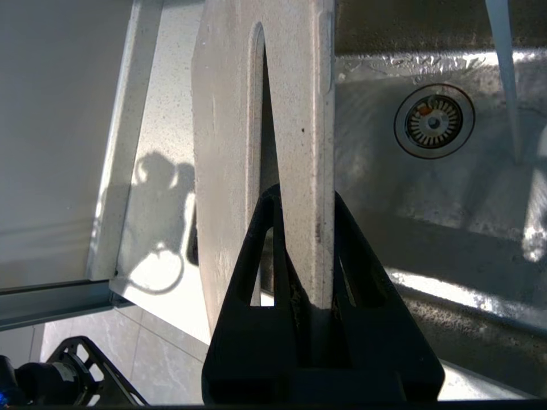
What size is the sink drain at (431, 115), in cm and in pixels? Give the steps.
Real span ~ 11.4 cm
Opposite edges: (420, 88), (447, 154)
Apparent span = sqrt((447 - 420)**2 + (154 - 88)**2) = 71 px
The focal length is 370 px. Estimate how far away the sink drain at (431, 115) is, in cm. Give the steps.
Depth = focal length * real span / apparent span = 370 * 11.4 / 71 = 59.4 cm
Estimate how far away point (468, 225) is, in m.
0.526
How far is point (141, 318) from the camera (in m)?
1.795
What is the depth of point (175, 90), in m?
0.587
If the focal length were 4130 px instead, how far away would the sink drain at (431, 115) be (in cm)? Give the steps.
Depth = focal length * real span / apparent span = 4130 * 11.4 / 71 = 663.1 cm
